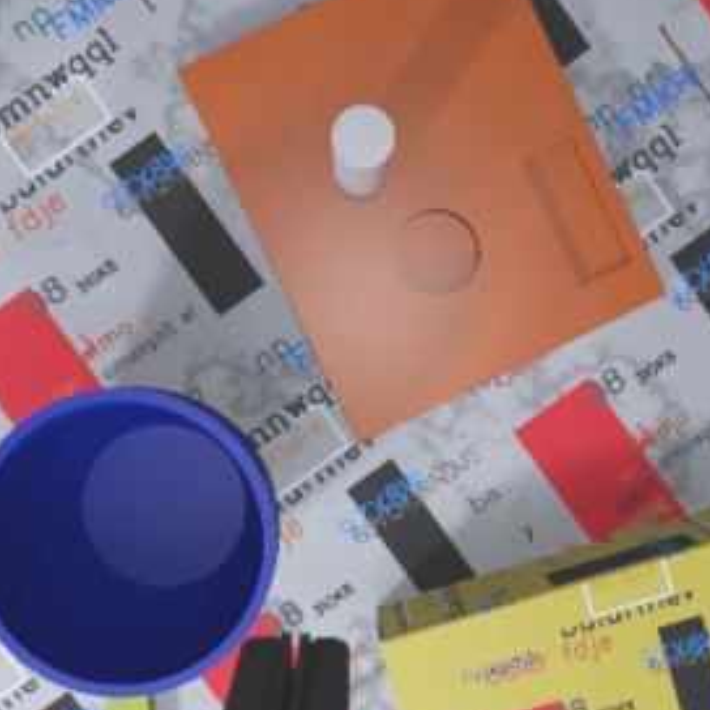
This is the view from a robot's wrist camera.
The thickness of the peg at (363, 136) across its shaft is 19 millimetres.
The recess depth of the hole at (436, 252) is 8 millimetres.
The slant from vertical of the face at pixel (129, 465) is 90 deg.
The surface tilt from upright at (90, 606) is 16 deg.
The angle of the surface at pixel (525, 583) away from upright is 1 deg.
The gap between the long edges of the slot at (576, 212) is 21 millimetres.
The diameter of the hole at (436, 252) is 32 millimetres.
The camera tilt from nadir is 1 deg.
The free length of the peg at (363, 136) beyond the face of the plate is 61 millimetres.
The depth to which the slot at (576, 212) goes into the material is 4 millimetres.
